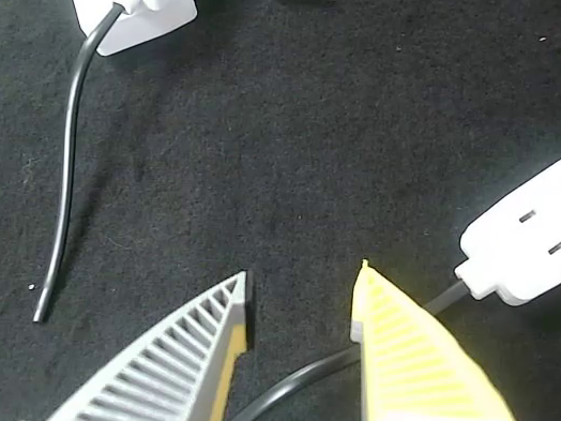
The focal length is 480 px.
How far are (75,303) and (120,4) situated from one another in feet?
0.35

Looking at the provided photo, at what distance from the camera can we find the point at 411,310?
0.359 feet

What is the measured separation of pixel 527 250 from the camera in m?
0.13

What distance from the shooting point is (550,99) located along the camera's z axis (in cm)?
15.6

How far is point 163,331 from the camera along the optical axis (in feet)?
0.34

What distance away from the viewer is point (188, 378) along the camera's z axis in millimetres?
90

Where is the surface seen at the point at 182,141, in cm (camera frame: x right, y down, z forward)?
(-3.6, -2.5, 17.9)

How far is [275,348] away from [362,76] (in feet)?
0.32

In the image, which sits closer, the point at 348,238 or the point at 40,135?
the point at 348,238

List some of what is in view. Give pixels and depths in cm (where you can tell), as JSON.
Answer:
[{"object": "black cord", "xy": [285, 388]}, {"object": "white socket", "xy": [552, 234], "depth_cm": 13.0}]

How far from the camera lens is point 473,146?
15.6cm

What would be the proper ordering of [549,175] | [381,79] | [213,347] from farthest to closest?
[381,79] → [549,175] → [213,347]

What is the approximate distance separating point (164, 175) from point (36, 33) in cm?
9.6

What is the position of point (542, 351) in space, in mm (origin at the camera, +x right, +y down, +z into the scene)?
(73, 39, 134)

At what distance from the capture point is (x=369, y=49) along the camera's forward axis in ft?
0.57

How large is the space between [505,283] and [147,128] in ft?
0.44

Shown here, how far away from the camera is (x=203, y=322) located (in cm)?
10.8

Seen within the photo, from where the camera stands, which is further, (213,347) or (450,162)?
(450,162)
